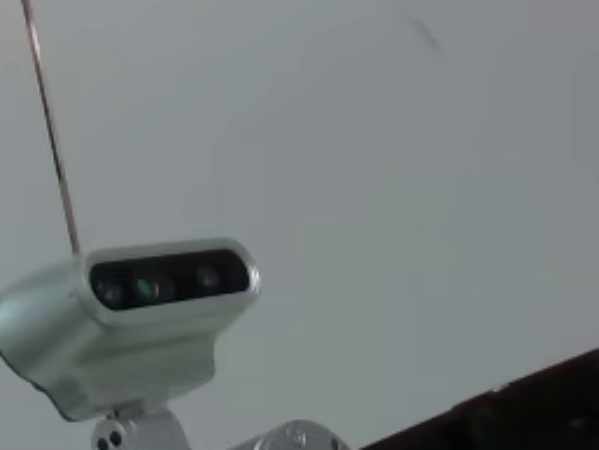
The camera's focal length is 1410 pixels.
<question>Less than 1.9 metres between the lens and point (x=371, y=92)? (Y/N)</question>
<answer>Y</answer>
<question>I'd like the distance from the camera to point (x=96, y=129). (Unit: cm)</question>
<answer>82.5</answer>
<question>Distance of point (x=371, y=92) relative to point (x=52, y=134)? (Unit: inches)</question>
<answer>7.7</answer>
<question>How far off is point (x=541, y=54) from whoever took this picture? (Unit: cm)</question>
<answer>89.1</answer>
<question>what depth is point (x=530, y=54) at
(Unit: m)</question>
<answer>0.889</answer>
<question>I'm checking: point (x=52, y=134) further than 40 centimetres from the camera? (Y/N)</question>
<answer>Y</answer>
